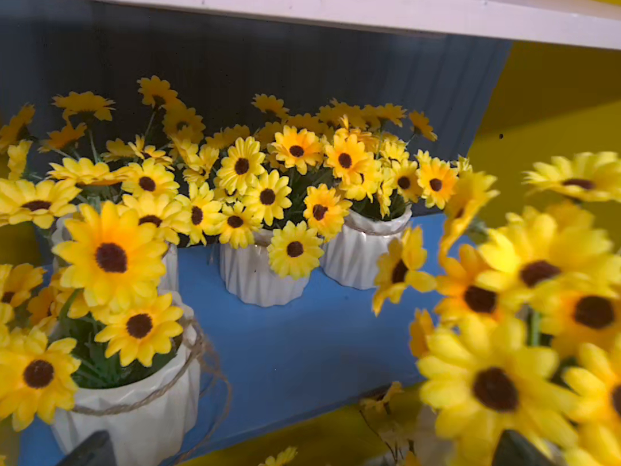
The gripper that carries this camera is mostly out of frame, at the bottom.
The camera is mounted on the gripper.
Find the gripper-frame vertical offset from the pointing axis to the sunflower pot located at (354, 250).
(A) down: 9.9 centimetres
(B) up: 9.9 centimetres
A
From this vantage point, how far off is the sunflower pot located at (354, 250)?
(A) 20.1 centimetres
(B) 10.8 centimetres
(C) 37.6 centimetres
C
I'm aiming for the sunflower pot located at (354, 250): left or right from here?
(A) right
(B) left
A
